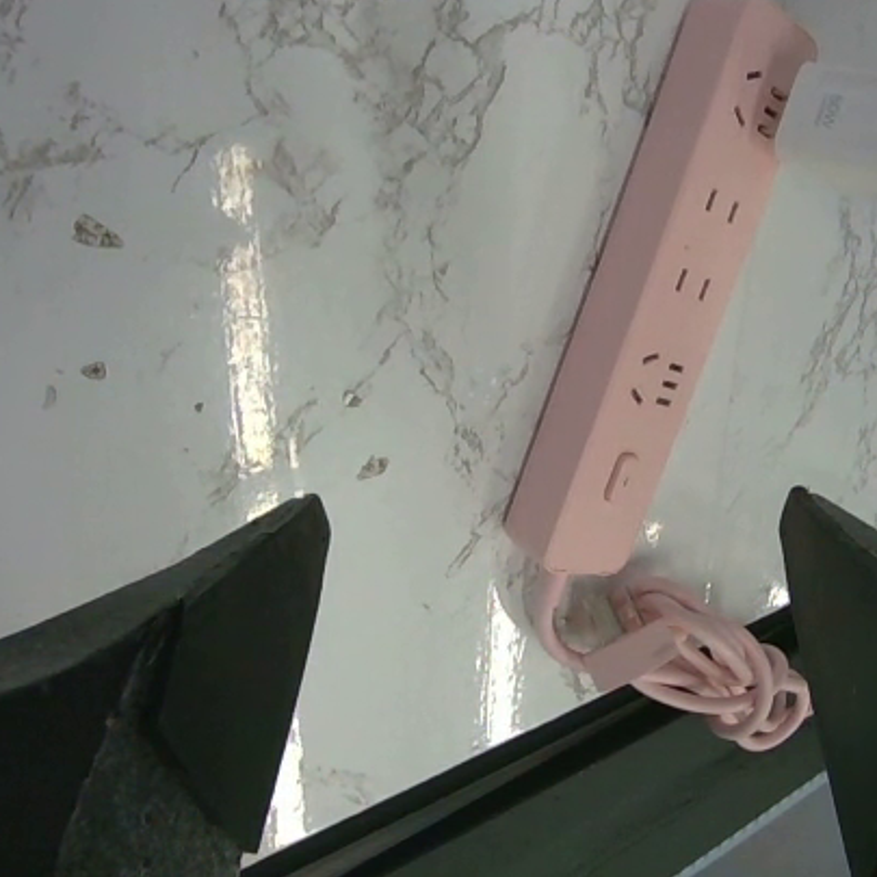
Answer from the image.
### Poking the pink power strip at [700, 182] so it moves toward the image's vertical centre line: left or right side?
right

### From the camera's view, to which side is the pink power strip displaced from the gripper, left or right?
right

